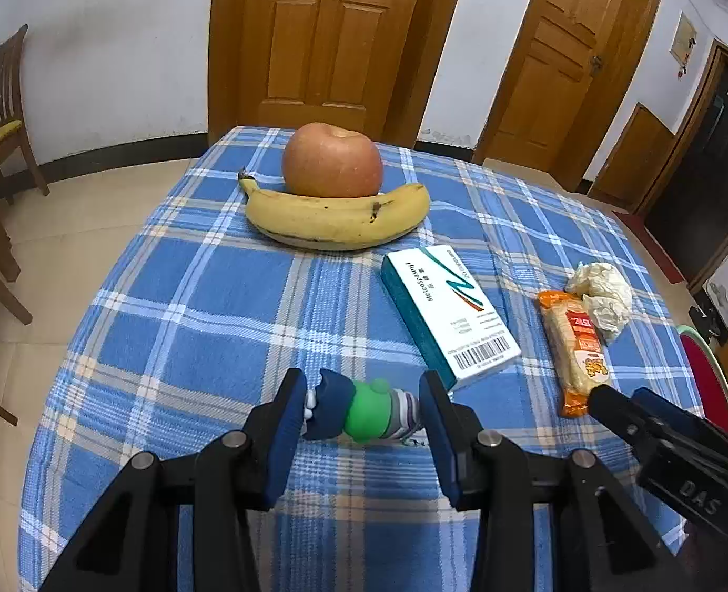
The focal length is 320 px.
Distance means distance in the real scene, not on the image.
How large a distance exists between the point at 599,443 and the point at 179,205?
35.8 centimetres

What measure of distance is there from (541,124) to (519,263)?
209.4cm

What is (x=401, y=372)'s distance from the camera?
6.67 inches

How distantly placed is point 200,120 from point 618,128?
2541 mm

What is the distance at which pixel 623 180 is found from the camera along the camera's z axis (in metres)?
1.861

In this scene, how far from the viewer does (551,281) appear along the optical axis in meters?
0.246

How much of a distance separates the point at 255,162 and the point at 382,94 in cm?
148.4

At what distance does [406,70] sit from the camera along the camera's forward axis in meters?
1.266

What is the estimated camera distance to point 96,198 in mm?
1038

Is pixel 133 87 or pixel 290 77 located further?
pixel 290 77

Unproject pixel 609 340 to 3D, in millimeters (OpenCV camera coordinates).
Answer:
(199, 36, 205)

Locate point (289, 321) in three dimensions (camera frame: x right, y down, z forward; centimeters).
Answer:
(-4.2, 1.4, 17.8)

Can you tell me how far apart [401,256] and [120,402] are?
0.183 m

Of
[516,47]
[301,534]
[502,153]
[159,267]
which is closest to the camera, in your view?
[301,534]

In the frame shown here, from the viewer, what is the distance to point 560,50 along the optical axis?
4.072 ft

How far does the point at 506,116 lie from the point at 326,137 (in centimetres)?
194.4

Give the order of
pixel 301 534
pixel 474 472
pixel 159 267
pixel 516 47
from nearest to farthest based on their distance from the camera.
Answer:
1. pixel 474 472
2. pixel 301 534
3. pixel 159 267
4. pixel 516 47

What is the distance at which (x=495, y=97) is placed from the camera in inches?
51.77

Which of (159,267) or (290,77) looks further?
(290,77)

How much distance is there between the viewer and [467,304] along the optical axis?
18.3 cm

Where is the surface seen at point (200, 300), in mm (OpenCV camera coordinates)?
(-97, 3, 175)

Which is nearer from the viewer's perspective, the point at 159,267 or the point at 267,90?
the point at 159,267

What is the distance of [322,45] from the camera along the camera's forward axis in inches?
46.84
